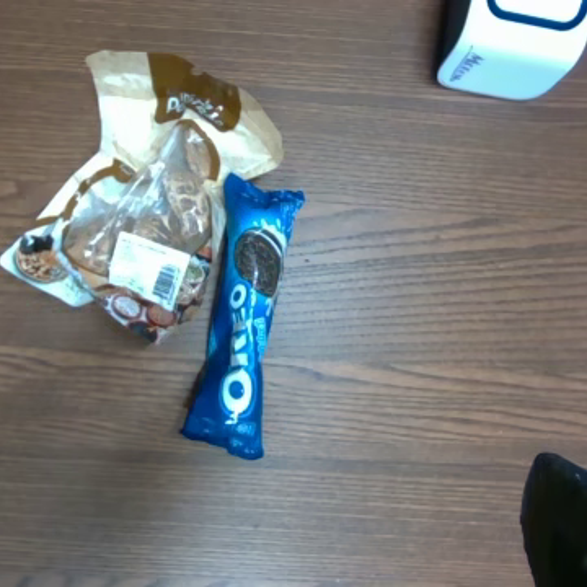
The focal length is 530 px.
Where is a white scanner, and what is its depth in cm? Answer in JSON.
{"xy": [516, 39], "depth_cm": 36.9}
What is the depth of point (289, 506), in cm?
39.6
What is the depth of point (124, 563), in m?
0.385
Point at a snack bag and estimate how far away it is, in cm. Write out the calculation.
Location: (121, 243)
Endpoints: (98, 302), (199, 74)
Apparent size = sqrt((199 - 98)^2 + (302 - 74)^2) = 249 px
Physical size: about 17.0 cm
Depth = focal length * physical size / apparent size = 530 * 17.0 / 249 = 36.2 cm
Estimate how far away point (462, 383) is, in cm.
41.0
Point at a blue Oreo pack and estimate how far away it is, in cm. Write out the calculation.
Location: (225, 414)
Endpoints: (222, 446), (266, 192)
Apparent size = sqrt((266 - 222)^2 + (446 - 192)^2) = 258 px
Physical size: about 18.1 cm
Depth = focal length * physical size / apparent size = 530 * 18.1 / 258 = 37.2 cm
